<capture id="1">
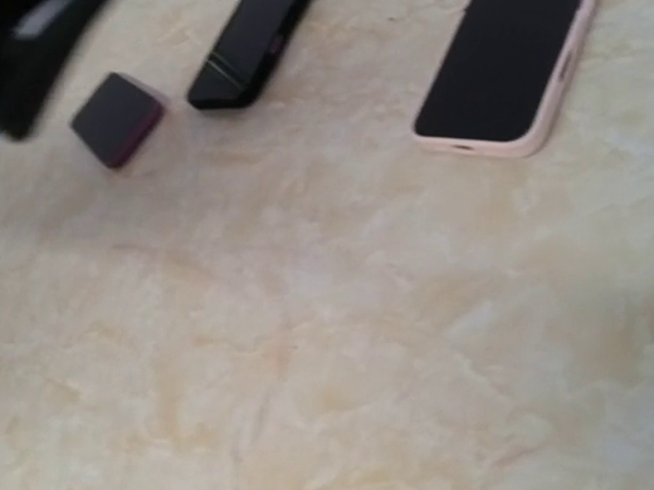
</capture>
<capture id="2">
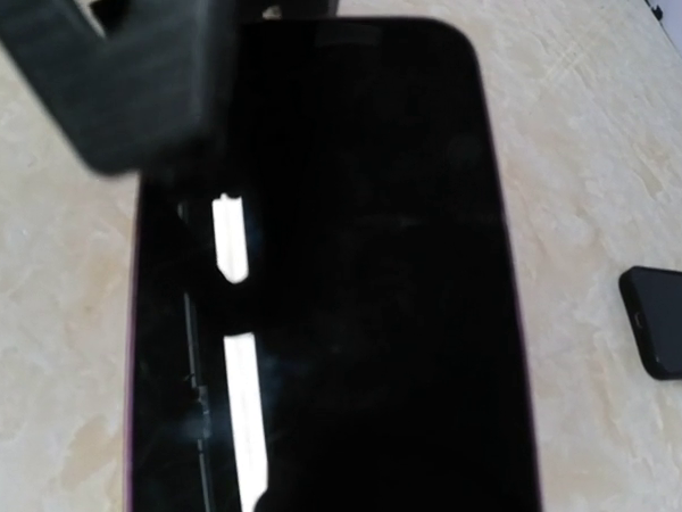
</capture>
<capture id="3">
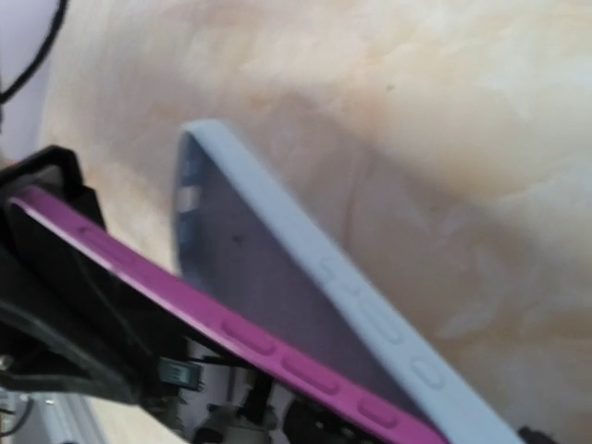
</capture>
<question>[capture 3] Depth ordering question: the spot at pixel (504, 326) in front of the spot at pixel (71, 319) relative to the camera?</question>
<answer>yes</answer>
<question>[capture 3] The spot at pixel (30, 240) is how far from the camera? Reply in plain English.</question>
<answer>Around 122 millimeters.</answer>
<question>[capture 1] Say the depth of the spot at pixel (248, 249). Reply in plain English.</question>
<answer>I'd estimate 379 millimeters.</answer>
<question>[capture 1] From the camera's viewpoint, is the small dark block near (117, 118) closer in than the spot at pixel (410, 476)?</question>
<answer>no</answer>
